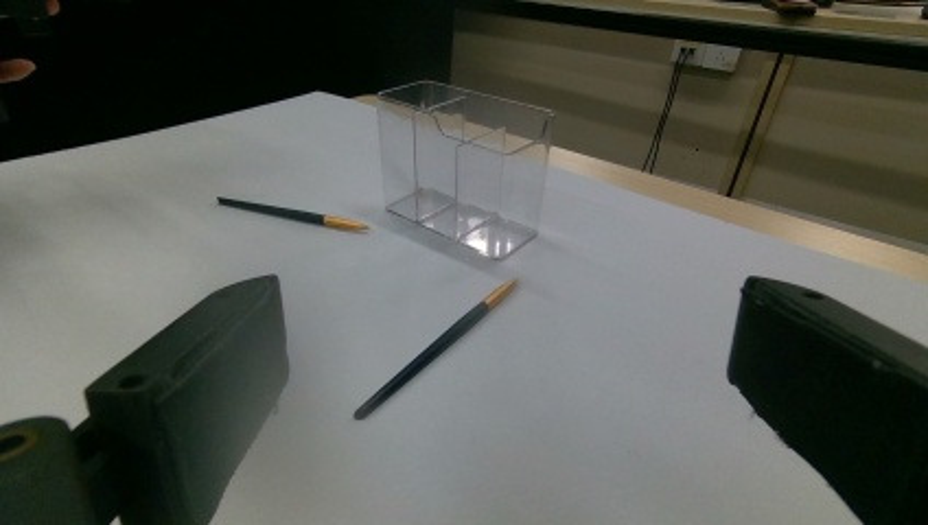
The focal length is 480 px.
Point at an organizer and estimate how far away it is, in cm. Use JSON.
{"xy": [451, 180], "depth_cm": 34.5}
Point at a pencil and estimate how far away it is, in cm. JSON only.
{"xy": [471, 318], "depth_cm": 29.5}
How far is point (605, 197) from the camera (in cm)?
44.2
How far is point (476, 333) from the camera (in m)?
0.29
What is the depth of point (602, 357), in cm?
27.4
